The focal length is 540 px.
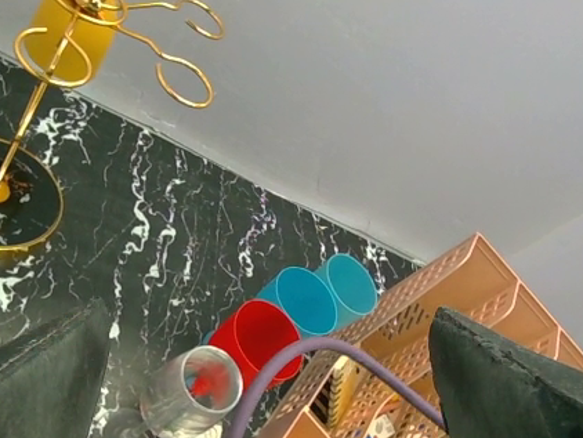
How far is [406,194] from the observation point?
1033 millimetres

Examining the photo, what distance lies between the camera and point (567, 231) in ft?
3.571

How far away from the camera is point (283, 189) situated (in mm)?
972

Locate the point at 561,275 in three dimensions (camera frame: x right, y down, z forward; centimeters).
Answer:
(52.3, 11.0, 105.6)

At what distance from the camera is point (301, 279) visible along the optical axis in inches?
24.41

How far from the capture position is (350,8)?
765 millimetres

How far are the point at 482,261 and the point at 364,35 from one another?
0.361 metres

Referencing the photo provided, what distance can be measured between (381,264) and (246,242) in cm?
32.5

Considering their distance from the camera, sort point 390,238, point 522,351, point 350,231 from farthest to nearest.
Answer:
point 390,238, point 350,231, point 522,351

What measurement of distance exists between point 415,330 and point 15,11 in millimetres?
702

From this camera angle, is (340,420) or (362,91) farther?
(362,91)

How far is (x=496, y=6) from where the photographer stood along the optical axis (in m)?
0.771

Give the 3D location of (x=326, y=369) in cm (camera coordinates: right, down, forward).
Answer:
(4.4, 19.0, 67.5)

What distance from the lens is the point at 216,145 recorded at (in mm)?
908

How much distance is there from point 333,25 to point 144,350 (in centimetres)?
51.0

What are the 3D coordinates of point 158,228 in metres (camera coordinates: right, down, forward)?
(-0.182, 0.014, 0.735)

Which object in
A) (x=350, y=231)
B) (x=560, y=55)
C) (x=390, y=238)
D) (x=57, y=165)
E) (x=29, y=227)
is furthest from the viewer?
(x=390, y=238)

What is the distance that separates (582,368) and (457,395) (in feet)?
2.202

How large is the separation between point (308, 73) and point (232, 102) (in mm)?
126

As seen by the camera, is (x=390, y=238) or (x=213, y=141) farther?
(x=390, y=238)

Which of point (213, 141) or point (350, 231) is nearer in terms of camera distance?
point (213, 141)

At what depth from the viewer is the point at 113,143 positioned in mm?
777

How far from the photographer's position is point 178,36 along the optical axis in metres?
0.771
